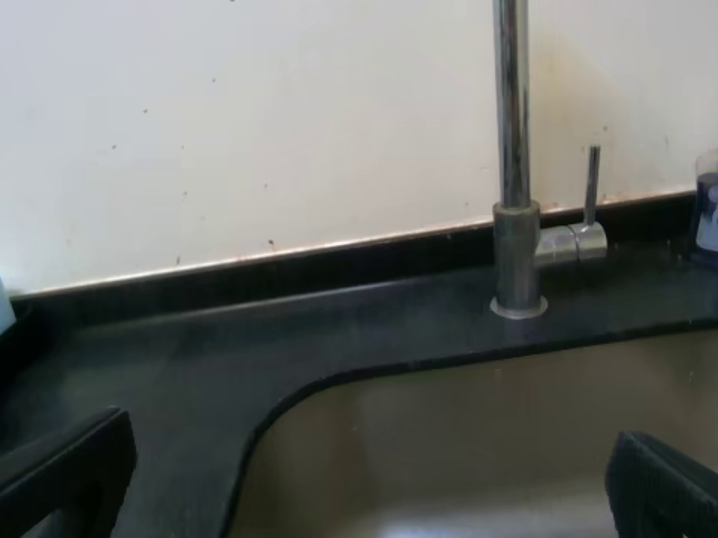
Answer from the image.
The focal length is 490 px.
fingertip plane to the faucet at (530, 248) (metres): 0.29
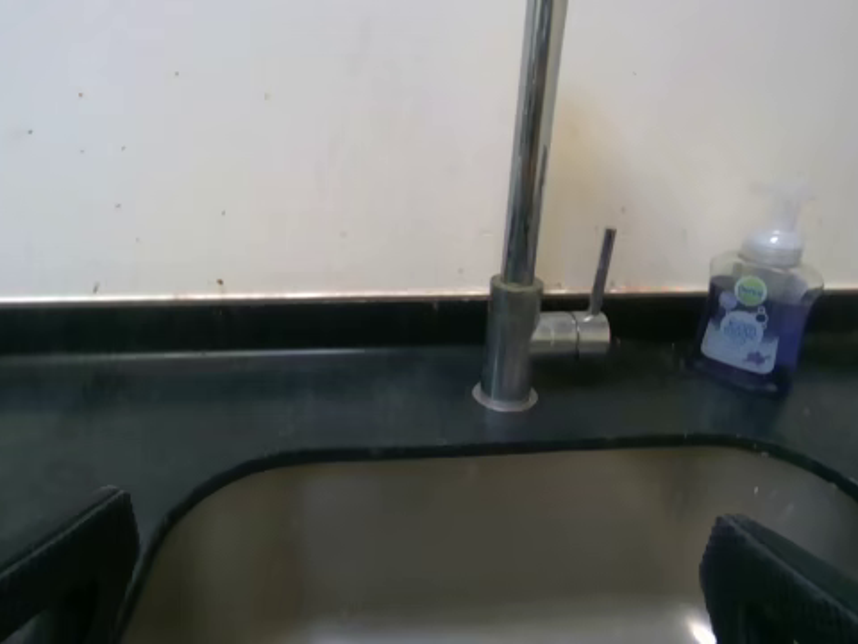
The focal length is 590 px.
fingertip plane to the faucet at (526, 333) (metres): 0.29
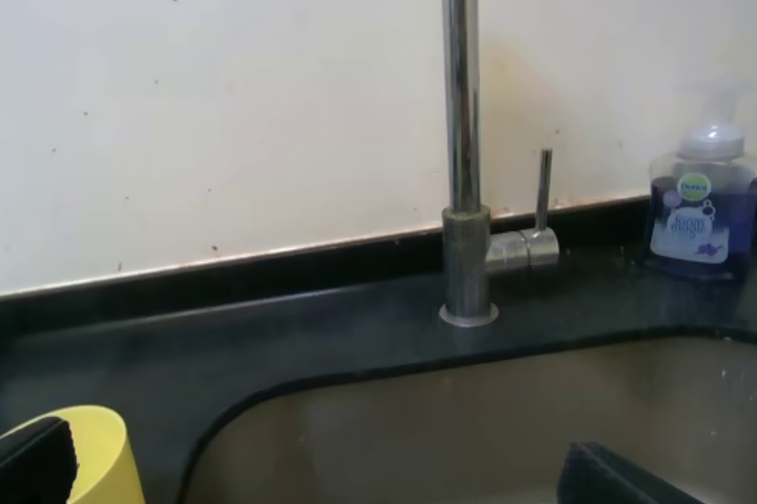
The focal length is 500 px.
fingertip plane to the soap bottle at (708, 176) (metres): 0.32
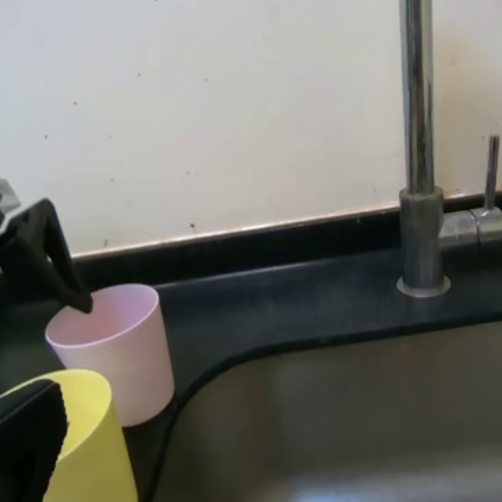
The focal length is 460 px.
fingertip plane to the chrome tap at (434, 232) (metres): 0.29
